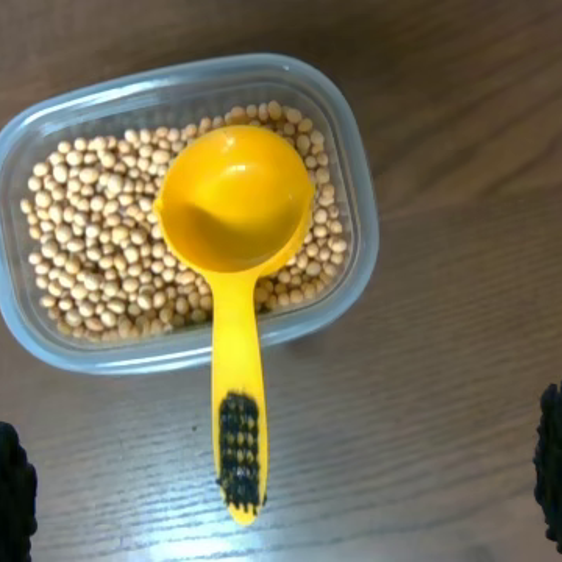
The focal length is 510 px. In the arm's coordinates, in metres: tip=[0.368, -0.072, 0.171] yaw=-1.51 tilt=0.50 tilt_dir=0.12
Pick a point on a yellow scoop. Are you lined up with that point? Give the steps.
Yellow scoop: at (233, 202)
Spot straight below the gripper: (277, 365)
Offset right in the picture ≈ -0.018 m
Offset up in the picture ≈ 0.076 m
Picture right, in the arm's axes = (cos(yaw), sin(yaw)) = (cos(-1.51), sin(-1.51)) = (0.061, -0.998)
Picture up, in the arm's axes = (-sin(yaw), cos(yaw)) = (0.998, 0.061)
Move = offset right × picture right + offset up × picture up = -0.018 × (0.061, -0.998) + 0.076 × (0.998, 0.061) = (0.075, 0.023) m
Goal = tip + move = (0.368, -0.072) + (0.075, 0.023) = (0.443, -0.049) m
Distance to move = √(0.075² + 0.023²) = 0.078 m
Lined up (within 0.02 m)? 0.078 ≥ 0.02, so no
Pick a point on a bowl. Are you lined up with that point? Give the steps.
Bowl: at (167, 96)
Spot straight below the gripper: (277, 365)
Offset right in the picture ≈ -0.046 m
Offset up in the picture ≈ 0.120 m
Picture right, in the arm's axes = (cos(yaw), sin(yaw)) = (cos(-1.51), sin(-1.51)) = (0.061, -0.998)
Picture up, in the arm's axes = (-sin(yaw), cos(yaw)) = (0.998, 0.061)
Move = offset right × picture right + offset up × picture up = -0.046 × (0.061, -0.998) + 0.120 × (0.998, 0.061) = (0.117, 0.053) m
Goal = tip + move = (0.368, -0.072) + (0.117, 0.053) = (0.485, -0.019) m
Distance to move = √(0.117² + 0.053²) = 0.128 m
Lined up (within 0.02 m)? 0.128 ≥ 0.02, so no
